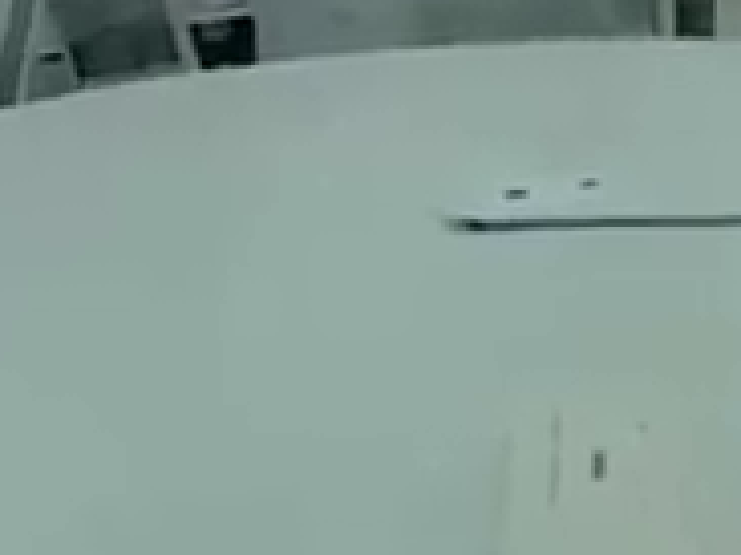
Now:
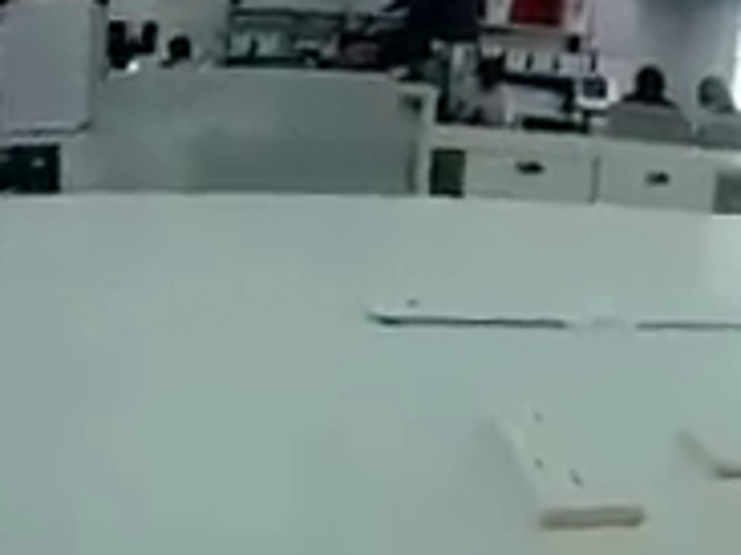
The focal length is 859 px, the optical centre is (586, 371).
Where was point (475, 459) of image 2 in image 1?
[404, 553]
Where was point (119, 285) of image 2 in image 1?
[153, 192]
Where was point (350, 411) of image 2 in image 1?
[268, 419]
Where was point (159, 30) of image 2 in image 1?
out of view
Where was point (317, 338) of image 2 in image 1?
[330, 263]
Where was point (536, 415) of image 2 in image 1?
[587, 427]
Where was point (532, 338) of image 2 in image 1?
[665, 248]
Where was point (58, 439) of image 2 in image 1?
out of view
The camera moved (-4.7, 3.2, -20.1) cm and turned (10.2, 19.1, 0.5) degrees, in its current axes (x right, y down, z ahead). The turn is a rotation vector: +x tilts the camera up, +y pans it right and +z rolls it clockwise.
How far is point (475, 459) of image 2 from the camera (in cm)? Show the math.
Match in image 1: (404, 553)
Lens distortion: small
Without the rotation = (404, 553) rotated by (-10.2, -19.1, -0.5) degrees = (47, 767)
Shift in x = 47 - 475 = -428 px
Pixels from centre = 47 - 586 = -539 px
Depth = (focal length · move right - pixels from centre · move ahead) / shift = (859 · (-4.7) - (-539) · (-20.1)) / (-428) = (-4037.3 - 10833.9) / (-428) = -14871.2 / (-428) = 34.7 cm
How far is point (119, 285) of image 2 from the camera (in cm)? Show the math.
Match in image 1: (153, 192)
Lens distortion: too large to triangulate
Estimated depth ≈ 54.5 cm
